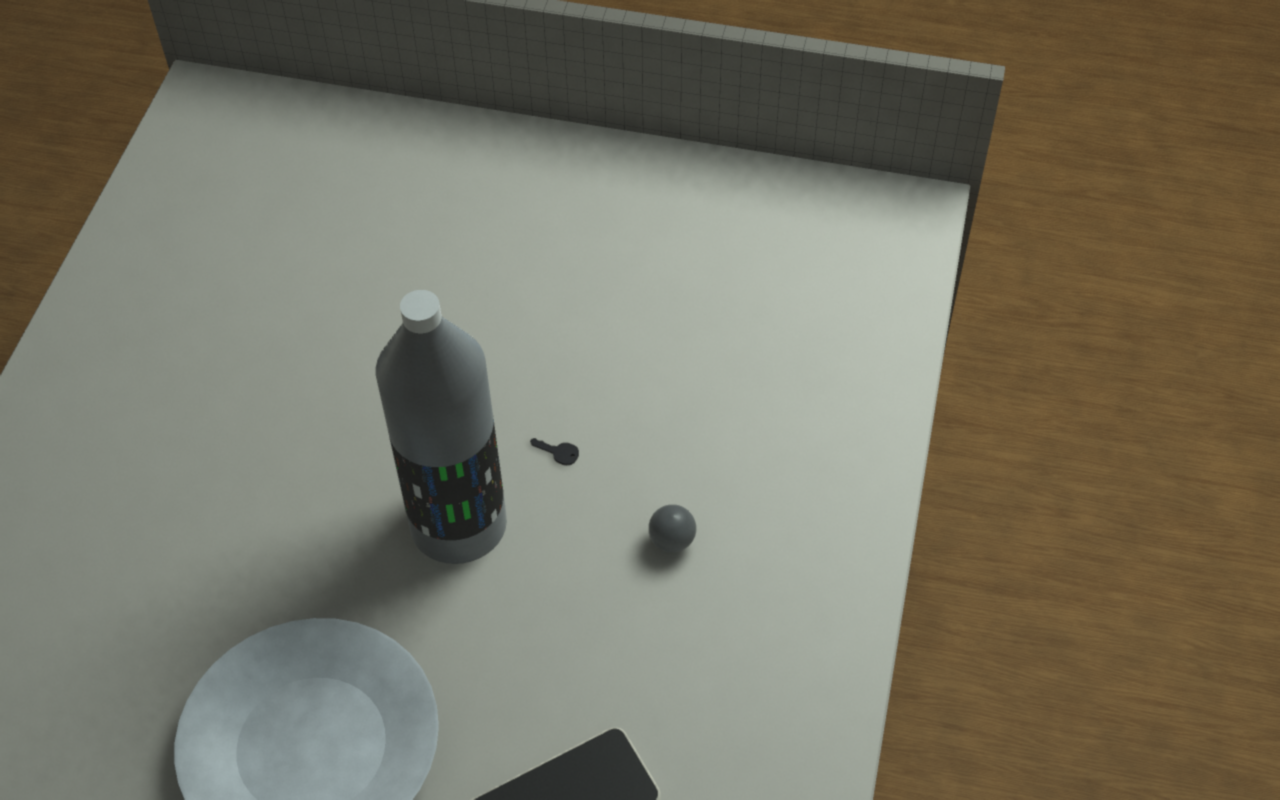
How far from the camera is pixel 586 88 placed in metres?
1.823

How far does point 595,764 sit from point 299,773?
0.798 feet

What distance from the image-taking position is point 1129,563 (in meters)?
2.267

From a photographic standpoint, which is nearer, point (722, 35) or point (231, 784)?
point (231, 784)

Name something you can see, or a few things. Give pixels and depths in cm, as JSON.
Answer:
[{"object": "key", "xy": [559, 451], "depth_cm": 161.2}, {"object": "bottle", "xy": [442, 433], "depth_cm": 138.4}]

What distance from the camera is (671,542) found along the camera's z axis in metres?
1.522

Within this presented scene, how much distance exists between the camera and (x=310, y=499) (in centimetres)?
158.8

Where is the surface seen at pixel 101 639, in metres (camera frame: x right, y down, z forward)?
(-0.467, 0.208, 1.505)

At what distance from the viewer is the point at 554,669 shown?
1484mm

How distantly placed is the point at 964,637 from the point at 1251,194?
916mm

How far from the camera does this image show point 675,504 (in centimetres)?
154.1

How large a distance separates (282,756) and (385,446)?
318 mm

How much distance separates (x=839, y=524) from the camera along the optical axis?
1567 millimetres

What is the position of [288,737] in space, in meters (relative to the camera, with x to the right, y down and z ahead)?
(-0.292, 0.281, 1.445)

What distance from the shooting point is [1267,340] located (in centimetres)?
248.0

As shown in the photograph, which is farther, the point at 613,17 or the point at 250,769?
the point at 613,17

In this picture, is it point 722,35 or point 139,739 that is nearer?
point 139,739

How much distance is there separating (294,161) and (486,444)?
549 millimetres
